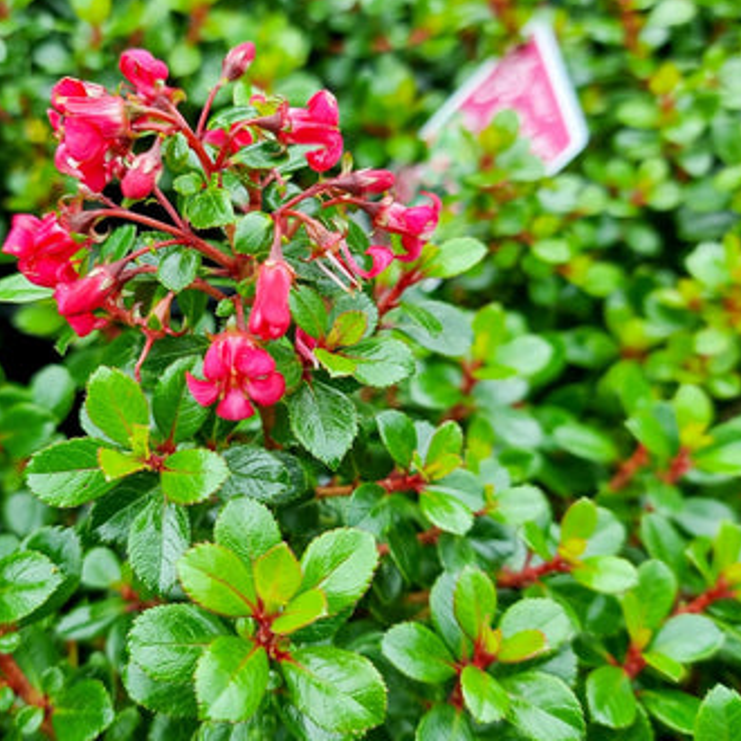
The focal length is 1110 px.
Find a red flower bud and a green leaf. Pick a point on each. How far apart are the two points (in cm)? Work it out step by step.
Red flower bud: pixel (236, 378), depth ~ 19.7 cm
Green leaf: pixel (335, 690), depth ~ 18.7 cm
Difference in the image plane ~ 5.4 cm
Depth difference = 19.7 - 18.7 = 1.0 cm
Distance = sqrt(difference in the image plane**2 + depth difference**2) = sqrt(5.4**2 + 1.0**2) = 5.5 cm
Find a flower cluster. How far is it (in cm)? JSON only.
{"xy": [223, 196], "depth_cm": 19.9}
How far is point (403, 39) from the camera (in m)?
0.403
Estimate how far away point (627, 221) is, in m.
0.376
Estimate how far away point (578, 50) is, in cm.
41.6
